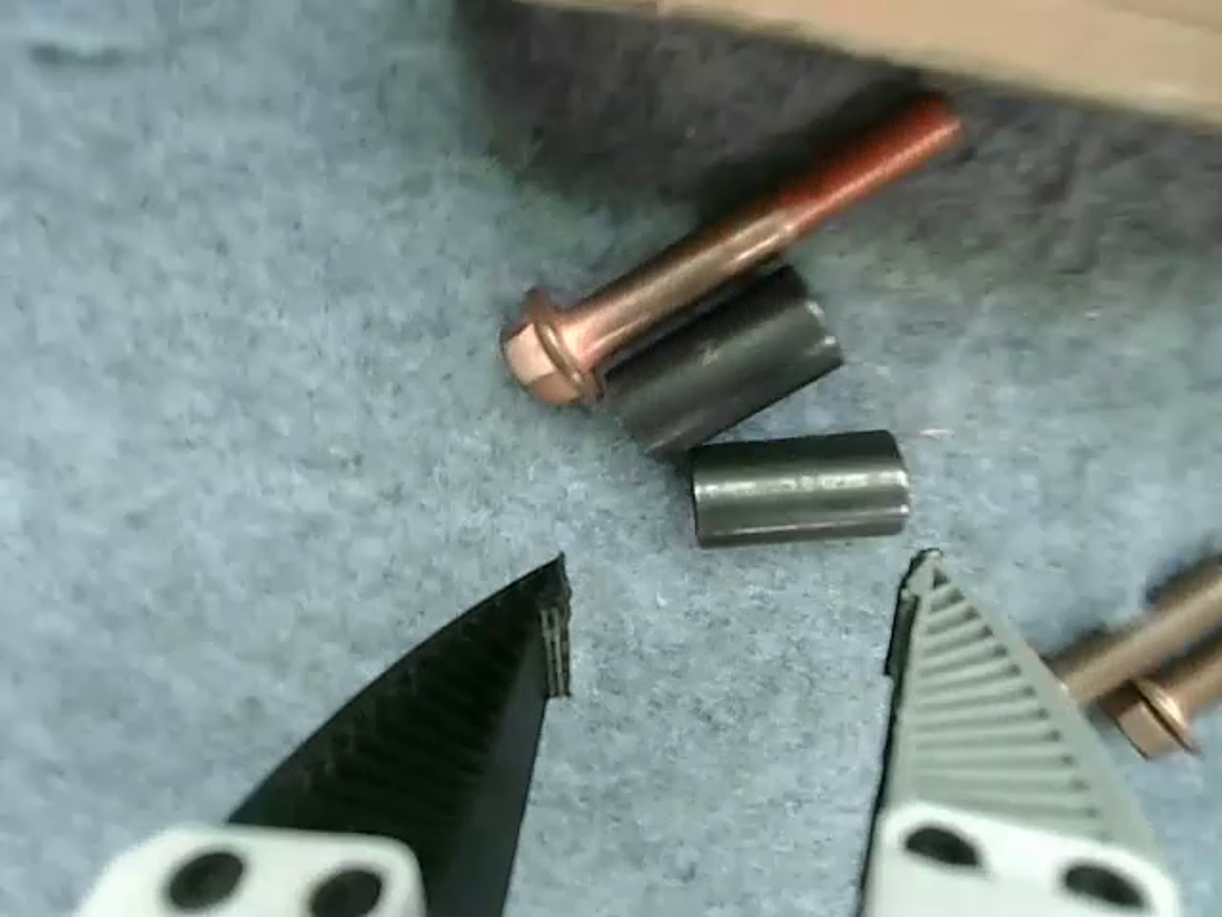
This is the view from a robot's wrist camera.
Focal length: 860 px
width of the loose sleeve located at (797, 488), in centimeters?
1.7 cm.
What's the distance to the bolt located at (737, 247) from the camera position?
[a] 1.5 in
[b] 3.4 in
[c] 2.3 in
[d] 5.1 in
d
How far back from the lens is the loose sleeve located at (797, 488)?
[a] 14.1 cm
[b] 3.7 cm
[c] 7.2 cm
a
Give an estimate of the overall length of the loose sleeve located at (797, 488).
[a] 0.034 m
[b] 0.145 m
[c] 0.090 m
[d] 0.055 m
a
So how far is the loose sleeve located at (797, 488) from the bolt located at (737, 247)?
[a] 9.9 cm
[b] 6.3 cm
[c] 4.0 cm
c
